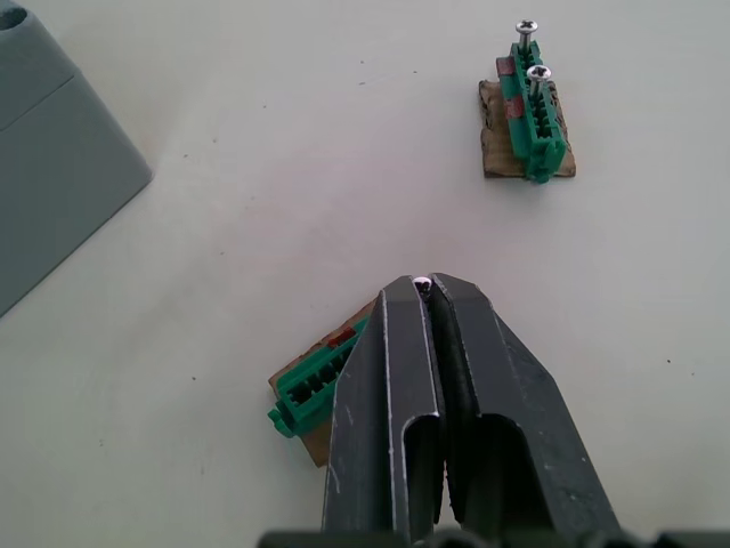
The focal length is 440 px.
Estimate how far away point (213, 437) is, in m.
0.111
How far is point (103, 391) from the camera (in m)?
0.118
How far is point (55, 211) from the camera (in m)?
0.127
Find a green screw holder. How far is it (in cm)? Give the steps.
Location: (536, 134)
Opposite edges: (507, 119), (553, 106)
Apparent size = sqrt((553 - 507)**2 + (119 - 106)**2) = 48 px
Actual size ~ 1.4 cm
Distance = focal length * actual size / apparent size = 440 * 1.4 / 48 = 12.8 cm
